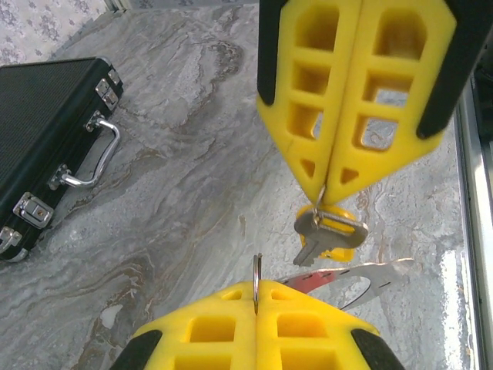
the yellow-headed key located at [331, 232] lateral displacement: right 1 inch
